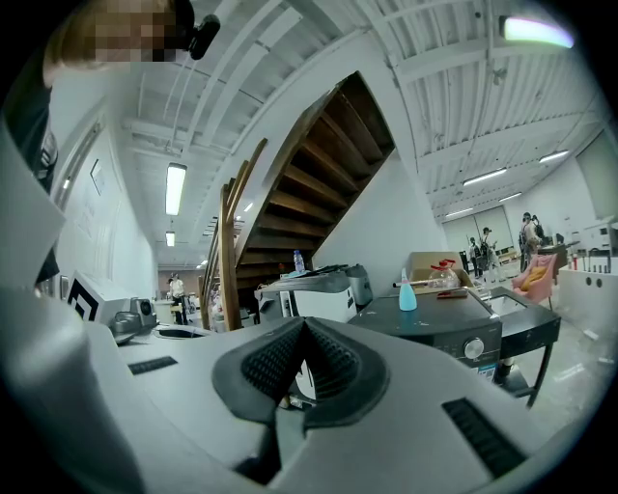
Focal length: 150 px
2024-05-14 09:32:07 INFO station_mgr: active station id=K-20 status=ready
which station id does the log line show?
K-20

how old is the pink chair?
can't tell from the photo

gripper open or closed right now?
can't tell for sure; its tips look close together

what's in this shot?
A fisheye view of a white-walled workshop with a wooden staircase, a dark table holding a blue bottle, some equipment and people in the background, with a grey and black gripper up front.

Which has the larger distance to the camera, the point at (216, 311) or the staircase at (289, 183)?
point at (216, 311)

